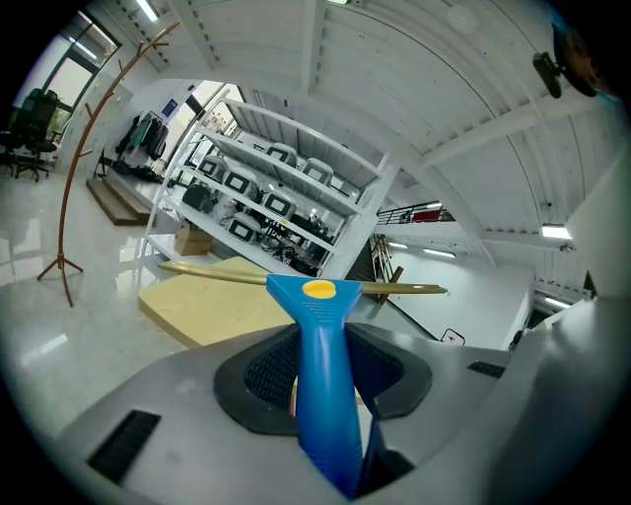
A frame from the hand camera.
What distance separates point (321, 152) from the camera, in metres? 1.42 m
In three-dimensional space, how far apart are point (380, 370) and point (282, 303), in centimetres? 8 cm
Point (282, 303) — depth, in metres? 0.11 m
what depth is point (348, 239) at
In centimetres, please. 135 cm
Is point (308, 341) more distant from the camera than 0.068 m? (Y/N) Y
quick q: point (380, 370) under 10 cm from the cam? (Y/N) Y
